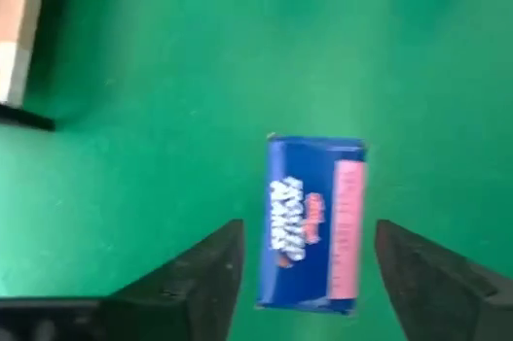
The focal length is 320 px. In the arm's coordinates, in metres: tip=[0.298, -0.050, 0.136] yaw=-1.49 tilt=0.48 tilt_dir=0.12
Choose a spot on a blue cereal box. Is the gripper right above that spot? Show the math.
Blue cereal box: pixel (316, 166)
Where the gripper would land: (308, 230)
Offset right in the image ~ 0.004 m
Offset up in the image ~ 0.027 m
Image right, in the arm's axes = (cos(yaw), sin(yaw)) = (cos(-1.49), sin(-1.49)) = (0.081, -0.997)
Image up, in the arm's axes = (-sin(yaw), cos(yaw)) = (0.997, 0.081)
Move = offset right * image right + offset up * image up = 0.004 * (0.081, -0.997) + 0.027 * (0.997, 0.081) = (0.027, -0.002) m
Target = tip + move = (0.298, -0.050) + (0.027, -0.002) = (0.325, -0.052) m
Distance to move = sqrt(0.027**2 + (-0.002)**2) = 0.027 m
Lined up (within 0.02 m)? 0.027 >= 0.02, so no
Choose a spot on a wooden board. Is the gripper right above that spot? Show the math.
Wooden board: pixel (1, 18)
Where the gripper would land: (308, 230)
Offset right in the image ~ -0.213 m
Offset up in the image ~ 0.149 m
Image right, in the arm's axes = (cos(yaw), sin(yaw)) = (cos(-1.49), sin(-1.49)) = (0.081, -0.997)
Image up, in the arm's axes = (-sin(yaw), cos(yaw)) = (0.997, 0.081)
Move = offset right * image right + offset up * image up = -0.213 * (0.081, -0.997) + 0.149 * (0.997, 0.081) = (0.131, 0.224) m
Target = tip + move = (0.298, -0.050) + (0.131, 0.224) = (0.429, 0.174) m
Distance to move = sqrt(0.131**2 + 0.224**2) = 0.259 m
Lined up (within 0.02 m)? 0.259 >= 0.02, so no
